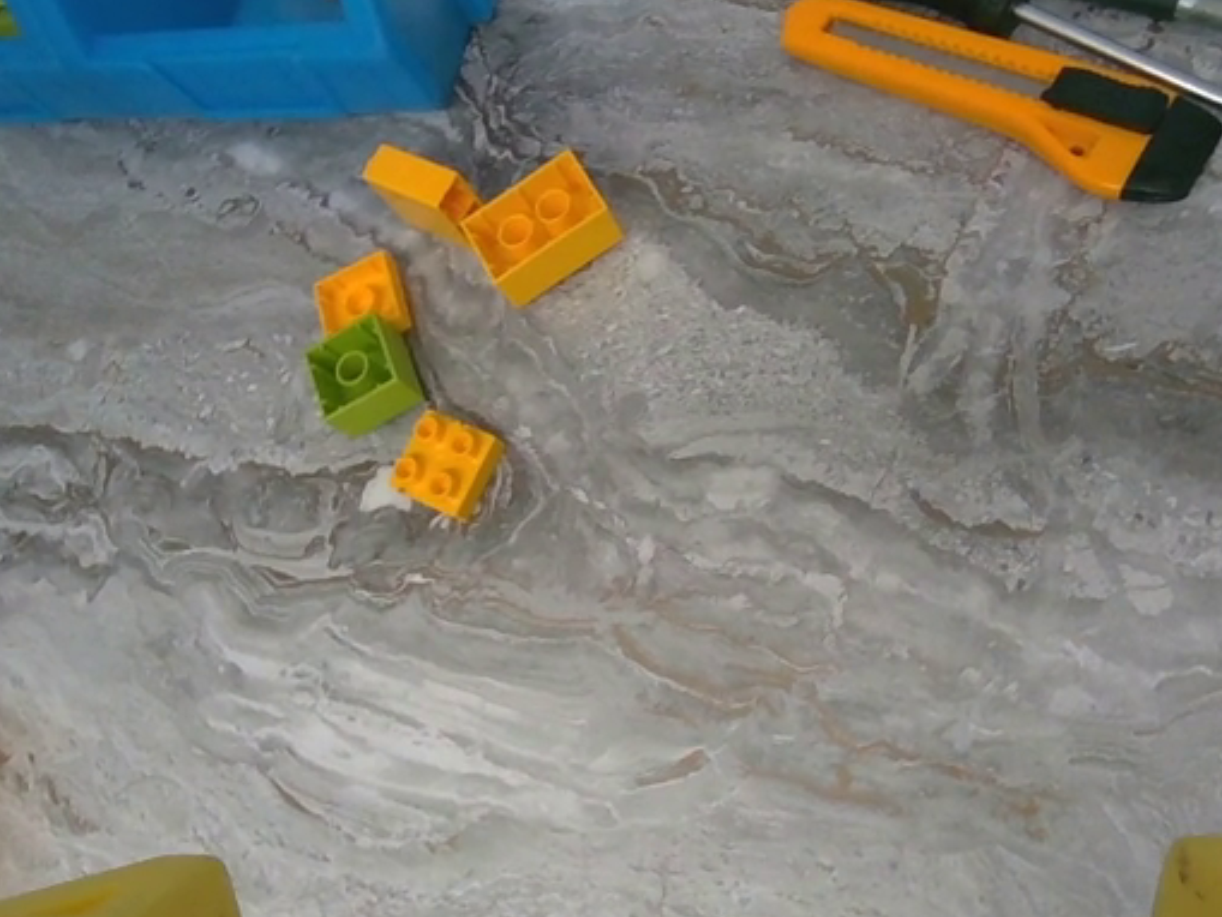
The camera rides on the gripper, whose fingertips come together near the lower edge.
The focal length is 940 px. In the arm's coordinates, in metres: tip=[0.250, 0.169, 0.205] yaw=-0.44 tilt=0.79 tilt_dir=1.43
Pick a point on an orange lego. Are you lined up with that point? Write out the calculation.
Orange lego: at (543, 229)
Spot straight below the gripper: (888, 851)
Gap right in the picture: about -0.103 m
Gap up in the picture: about 0.214 m
Picture right, in the arm's axes = (cos(yaw), sin(yaw)) = (cos(-0.44), sin(-0.44)) = (0.905, -0.426)
Picture up, in the arm's axes = (-sin(yaw), cos(yaw)) = (0.426, 0.905)
Move = gap right * picture right + gap up * picture up = -0.103 * (0.905, -0.426) + 0.214 * (0.426, 0.905) = (-0.002, 0.238) m
Goal = tip + move = (0.250, 0.169) + (-0.002, 0.238) = (0.248, 0.407) m
Length of the move = sqrt((-0.002)^2 + 0.238^2) = 0.238 m
Lined up (within 0.02 m)? 0.238 >= 0.02, so no
